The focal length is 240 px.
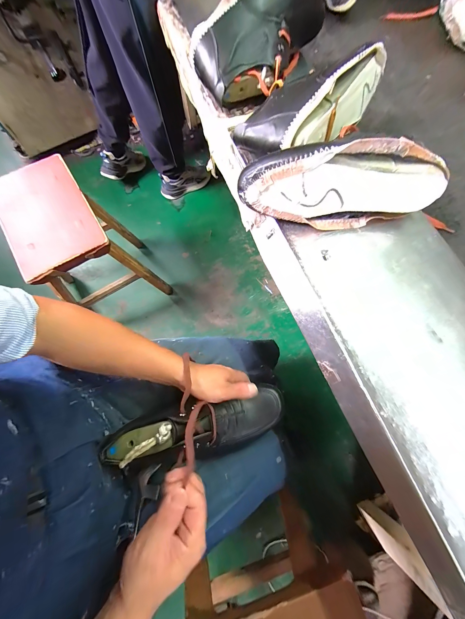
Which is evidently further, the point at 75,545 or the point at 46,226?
the point at 46,226

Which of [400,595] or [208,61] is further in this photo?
[400,595]

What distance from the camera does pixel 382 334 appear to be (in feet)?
1.00

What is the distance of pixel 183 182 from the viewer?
1.11 m

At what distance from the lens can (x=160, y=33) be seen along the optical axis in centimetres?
56.3

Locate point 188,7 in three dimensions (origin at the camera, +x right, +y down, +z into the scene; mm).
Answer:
(-94, -640, 499)

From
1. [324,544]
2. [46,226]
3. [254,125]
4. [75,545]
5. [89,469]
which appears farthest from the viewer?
[324,544]

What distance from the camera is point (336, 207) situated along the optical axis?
1.048 ft

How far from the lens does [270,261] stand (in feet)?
1.19

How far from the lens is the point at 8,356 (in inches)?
10.22

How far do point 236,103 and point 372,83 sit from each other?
0.21 meters

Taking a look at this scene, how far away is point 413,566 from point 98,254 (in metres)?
1.05

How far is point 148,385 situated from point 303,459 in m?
0.69

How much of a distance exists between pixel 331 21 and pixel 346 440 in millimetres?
1142

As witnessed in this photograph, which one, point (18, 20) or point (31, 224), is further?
point (18, 20)

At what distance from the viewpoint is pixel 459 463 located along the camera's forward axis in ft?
0.85

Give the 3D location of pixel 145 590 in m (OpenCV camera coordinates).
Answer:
(-0.080, 0.258, 0.217)

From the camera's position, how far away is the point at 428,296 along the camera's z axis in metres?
0.31

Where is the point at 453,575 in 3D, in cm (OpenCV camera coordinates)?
(22.2, 26.7, 23.7)

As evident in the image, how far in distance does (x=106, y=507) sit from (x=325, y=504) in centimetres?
81.5

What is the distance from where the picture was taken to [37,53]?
0.99m

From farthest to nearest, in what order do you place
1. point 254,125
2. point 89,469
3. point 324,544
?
1. point 324,544
2. point 254,125
3. point 89,469

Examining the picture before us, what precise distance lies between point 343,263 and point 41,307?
0.41m
